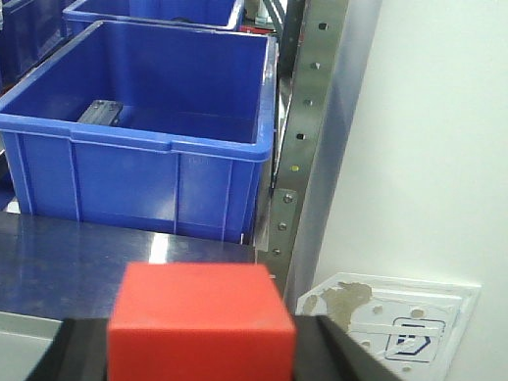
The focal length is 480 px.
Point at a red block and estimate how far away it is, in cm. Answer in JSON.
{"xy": [201, 333], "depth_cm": 8.1}
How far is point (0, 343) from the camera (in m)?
0.447
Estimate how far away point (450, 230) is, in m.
0.823
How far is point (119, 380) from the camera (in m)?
0.084
